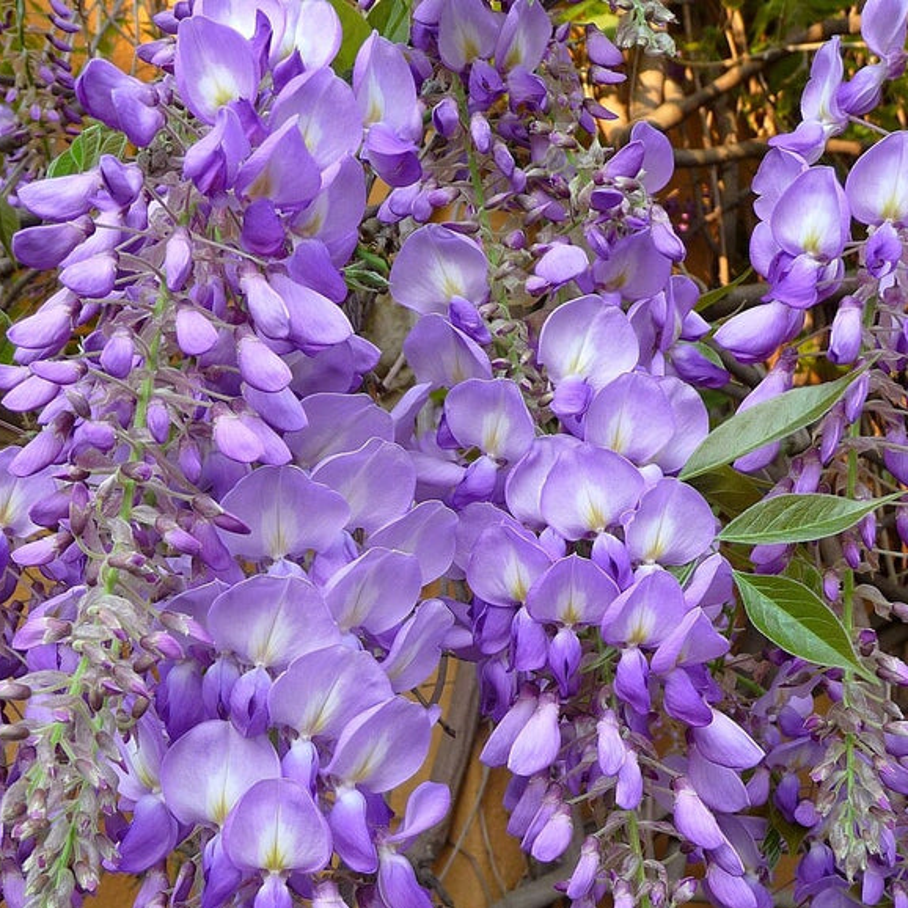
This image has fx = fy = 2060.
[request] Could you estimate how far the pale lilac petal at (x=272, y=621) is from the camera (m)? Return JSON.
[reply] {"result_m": 0.351}
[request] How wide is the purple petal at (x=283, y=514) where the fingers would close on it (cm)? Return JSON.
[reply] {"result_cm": 2.2}
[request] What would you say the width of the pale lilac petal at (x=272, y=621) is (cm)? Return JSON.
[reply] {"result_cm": 2.1}
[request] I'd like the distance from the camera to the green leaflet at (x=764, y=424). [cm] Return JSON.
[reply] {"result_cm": 40.3}
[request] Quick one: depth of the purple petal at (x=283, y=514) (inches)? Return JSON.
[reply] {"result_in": 14.3}
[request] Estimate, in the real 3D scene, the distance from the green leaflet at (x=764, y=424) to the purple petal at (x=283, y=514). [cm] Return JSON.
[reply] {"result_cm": 10.3}
